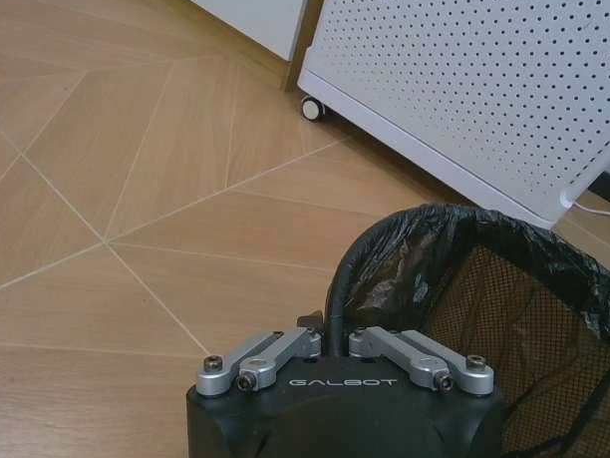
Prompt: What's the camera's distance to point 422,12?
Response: ~611 mm

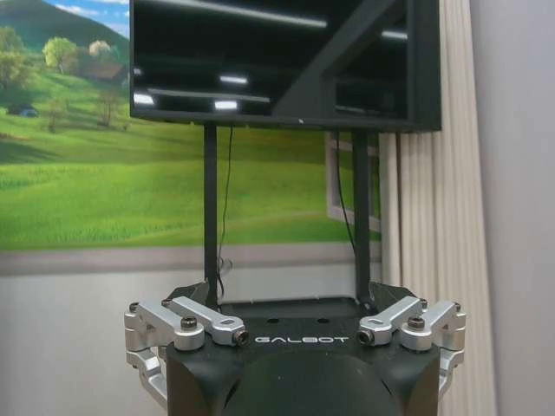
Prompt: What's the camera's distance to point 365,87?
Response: ~1045 mm

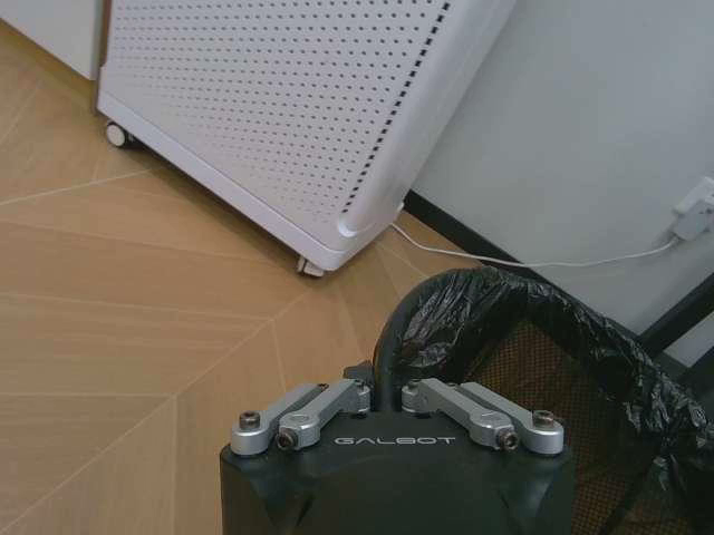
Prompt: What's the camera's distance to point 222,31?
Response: ~647 mm

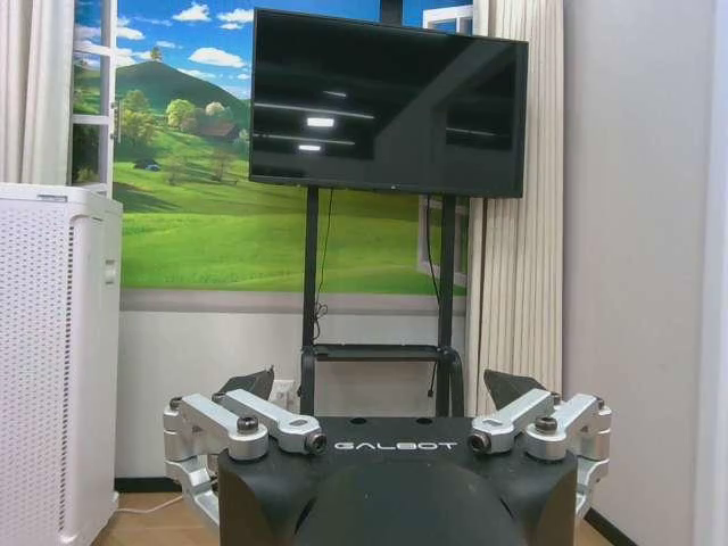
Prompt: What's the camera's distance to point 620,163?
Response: ~1445 mm

